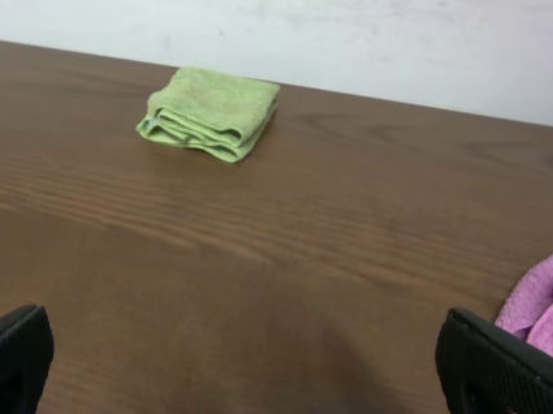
Operator: Is the gripper to the left of the green cloth located at (214, 107) in the image? True or false?
Robot: False
Operator: Along the tool's pointing axis, how far past the tip is the green cloth located at (214, 107) (inches)?
Robot: 15.2 inches
